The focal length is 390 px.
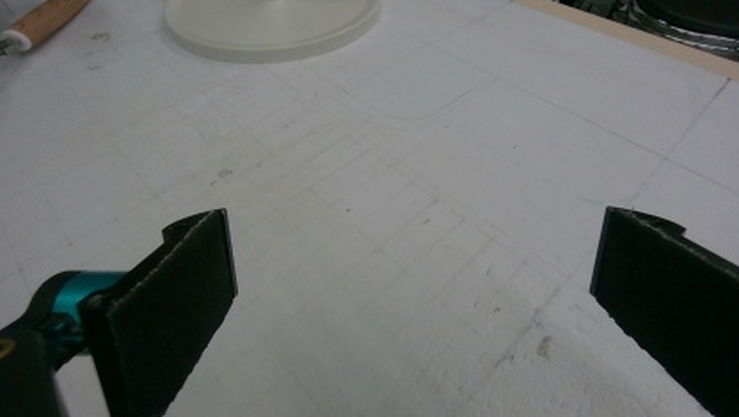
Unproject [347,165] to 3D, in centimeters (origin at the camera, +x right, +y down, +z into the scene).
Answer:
(-1.4, -2.6, 24.0)

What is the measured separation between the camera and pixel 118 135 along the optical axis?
0.26 metres

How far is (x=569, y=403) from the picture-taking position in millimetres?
153

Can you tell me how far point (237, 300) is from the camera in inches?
7.23

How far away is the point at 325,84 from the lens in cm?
29.8

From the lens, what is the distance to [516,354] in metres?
0.17

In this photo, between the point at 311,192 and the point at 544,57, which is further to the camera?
the point at 544,57

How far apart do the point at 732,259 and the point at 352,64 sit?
0.893ft

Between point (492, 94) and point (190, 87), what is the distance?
23.0 cm

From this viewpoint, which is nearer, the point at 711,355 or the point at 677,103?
the point at 711,355

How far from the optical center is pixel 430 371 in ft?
0.53

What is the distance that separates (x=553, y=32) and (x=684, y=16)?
2.321 ft

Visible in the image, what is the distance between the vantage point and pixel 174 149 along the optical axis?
0.25 meters

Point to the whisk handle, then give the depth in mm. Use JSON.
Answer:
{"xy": [43, 20], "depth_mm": 340}

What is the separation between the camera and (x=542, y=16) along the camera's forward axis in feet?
1.20

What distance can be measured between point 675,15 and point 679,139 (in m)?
0.79

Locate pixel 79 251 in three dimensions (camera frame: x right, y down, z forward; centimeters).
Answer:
(-15.3, 2.3, 20.3)

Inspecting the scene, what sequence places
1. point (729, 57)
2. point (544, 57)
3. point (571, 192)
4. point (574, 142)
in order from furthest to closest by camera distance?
point (729, 57)
point (544, 57)
point (574, 142)
point (571, 192)
